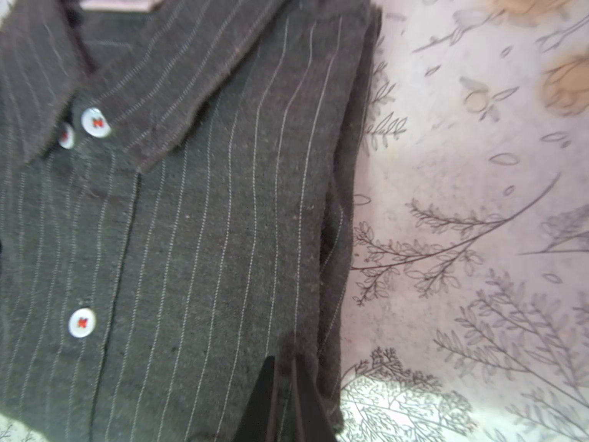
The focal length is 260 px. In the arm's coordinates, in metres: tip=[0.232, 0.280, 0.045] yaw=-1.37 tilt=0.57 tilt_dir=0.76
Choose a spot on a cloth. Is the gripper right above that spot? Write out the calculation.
Cloth: pixel (180, 226)
Where the gripper would land: (293, 353)
Error right in the picture ≈ -0.050 m
Error up in the picture ≈ 0.050 m
Picture right, in the arm's axes = (cos(yaw), sin(yaw)) = (cos(-1.37), sin(-1.37)) = (0.199, -0.980)
Picture up, in the arm's axes = (-sin(yaw), cos(yaw)) = (0.980, 0.199)
Move = error right * picture right + error up * picture up = -0.050 * (0.199, -0.980) + 0.050 * (0.980, 0.199) = (0.039, 0.059) m
Goal = tip + move = (0.232, 0.280) + (0.039, 0.059) = (0.271, 0.339) m
Length of the move = sqrt(0.039^2 + 0.059^2) = 0.071 m
Lined up (within 0.02 m)? 0.071 >= 0.02, so no
